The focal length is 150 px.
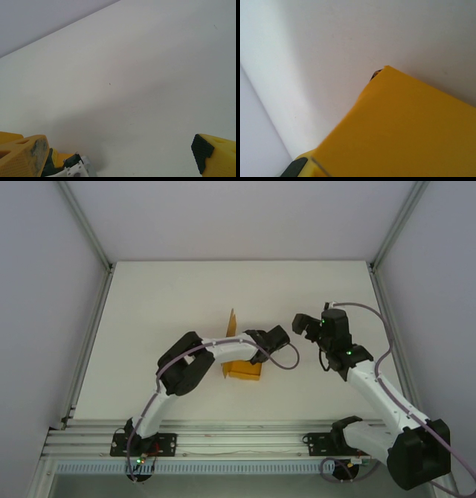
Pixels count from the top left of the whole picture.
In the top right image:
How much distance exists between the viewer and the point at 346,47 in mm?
72

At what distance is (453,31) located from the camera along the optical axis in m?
0.039

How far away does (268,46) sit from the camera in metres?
0.154

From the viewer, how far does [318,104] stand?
132mm

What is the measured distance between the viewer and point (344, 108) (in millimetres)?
101

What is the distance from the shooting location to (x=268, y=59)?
17.8 centimetres

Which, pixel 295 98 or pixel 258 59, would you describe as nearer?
pixel 295 98

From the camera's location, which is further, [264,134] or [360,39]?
[264,134]

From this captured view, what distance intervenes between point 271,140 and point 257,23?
1.623ft

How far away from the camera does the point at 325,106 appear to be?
4.81 inches

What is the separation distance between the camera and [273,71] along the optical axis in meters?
0.185

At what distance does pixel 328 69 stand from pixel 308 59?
0.073ft

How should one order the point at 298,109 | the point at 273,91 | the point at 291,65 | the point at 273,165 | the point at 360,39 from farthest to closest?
the point at 273,165 > the point at 273,91 > the point at 298,109 > the point at 291,65 > the point at 360,39

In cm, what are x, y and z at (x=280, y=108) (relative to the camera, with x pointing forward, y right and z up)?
(27.7, -14.7, -3.9)

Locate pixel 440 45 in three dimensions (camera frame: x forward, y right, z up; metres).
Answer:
(0.043, 0.025, 0.013)

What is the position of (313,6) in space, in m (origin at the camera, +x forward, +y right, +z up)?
(0.074, -0.022, 0.043)

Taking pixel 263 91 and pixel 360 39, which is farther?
pixel 263 91

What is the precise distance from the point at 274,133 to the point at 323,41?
54.9 cm

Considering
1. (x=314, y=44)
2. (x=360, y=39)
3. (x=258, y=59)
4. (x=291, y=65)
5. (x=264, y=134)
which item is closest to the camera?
(x=360, y=39)

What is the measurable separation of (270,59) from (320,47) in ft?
0.391

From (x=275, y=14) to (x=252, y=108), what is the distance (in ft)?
1.387

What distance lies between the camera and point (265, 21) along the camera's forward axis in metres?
0.128

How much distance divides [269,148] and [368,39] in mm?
615
